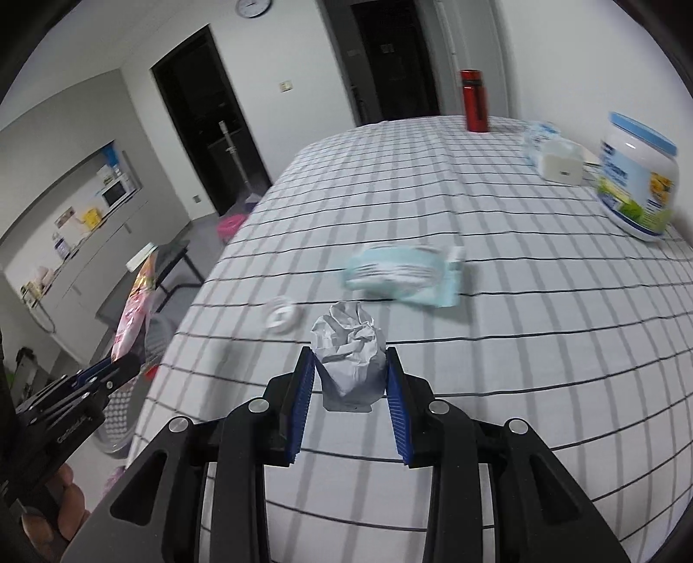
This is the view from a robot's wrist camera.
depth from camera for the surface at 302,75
154.7 cm
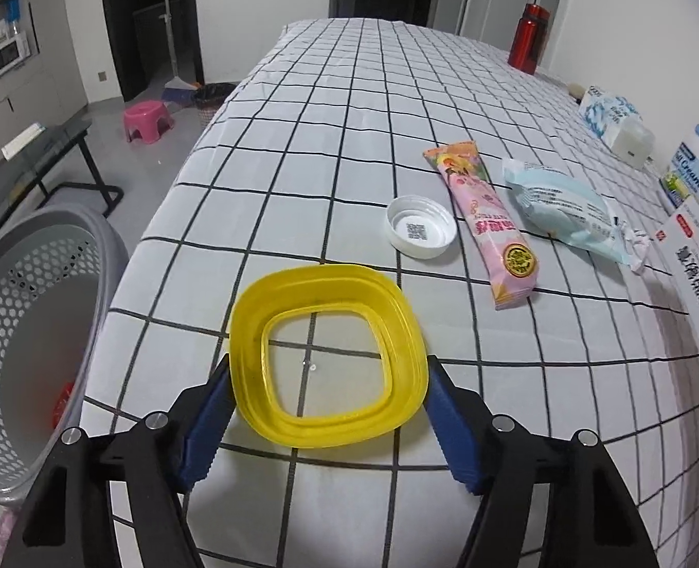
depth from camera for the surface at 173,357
12.0 cm
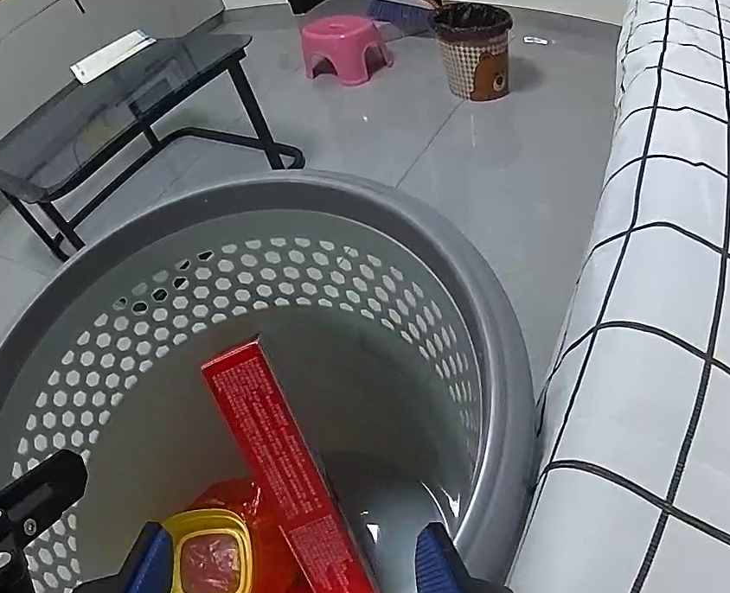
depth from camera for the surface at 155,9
231.4 cm
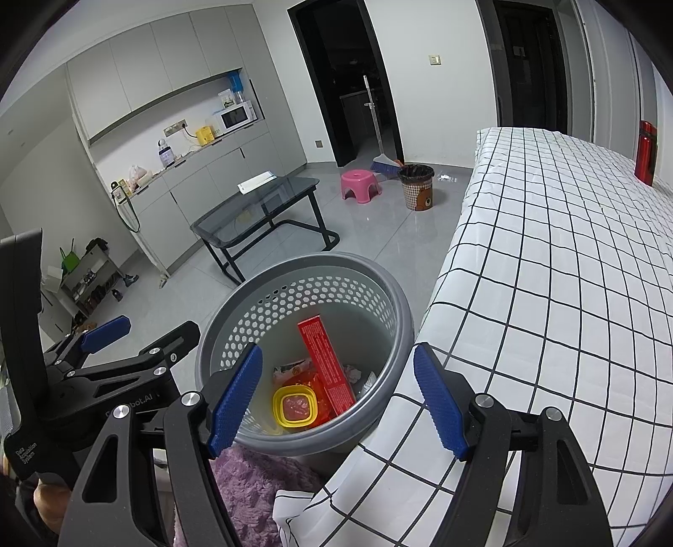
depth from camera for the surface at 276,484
21.1 cm
